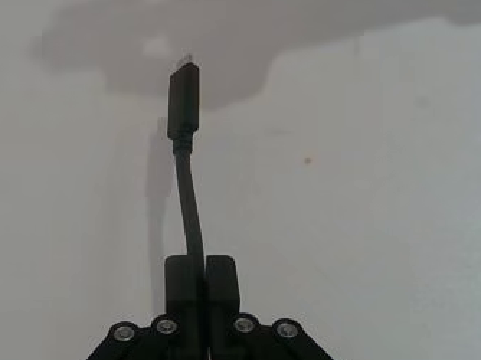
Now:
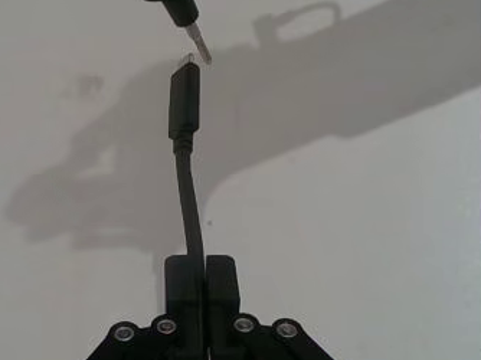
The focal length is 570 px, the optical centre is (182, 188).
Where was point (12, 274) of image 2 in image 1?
[0, 191]
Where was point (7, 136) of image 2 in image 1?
[22, 29]
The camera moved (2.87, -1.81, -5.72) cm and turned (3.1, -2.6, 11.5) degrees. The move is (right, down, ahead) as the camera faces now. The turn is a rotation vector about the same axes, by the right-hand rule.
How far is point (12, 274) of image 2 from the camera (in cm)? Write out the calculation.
Same point in image 1: (0, 191)
Lens distortion: small
With the camera's turn undone = (0, 191) rotated by (-3.1, 2.6, -11.5) degrees = (35, 255)
Parallax in x = 35 - 12 = 23 px
Pixels from centre = 35 - 182 = -147 px
Depth = (focal length · move right - pixels from centre · move ahead) / parallax = (570 · 2.87 - (-147) · (-5.72)) / 23 = (1635.9 - 840.84) / 23 = 795.06 / 23 = 34.6 cm
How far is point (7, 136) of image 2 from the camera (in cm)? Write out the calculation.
Same point in image 1: (22, 29)
Lens distortion: small
With the camera's turn undone = (22, 29) rotated by (-3.1, 2.6, -11.5) degrees = (27, 95)
Parallax in y = 95 - 136 = -41 px
Pixels from centre = 95 - 188 = -93 px
Depth = (focal length · move down - pixels from centre · move ahead) / parallax = (570 · (-1.81) - (-93) · (-5.72)) / (-41) = (-1031.7 - 531.96) / (-41) = -1563.66 / (-41) = 38.1 cm
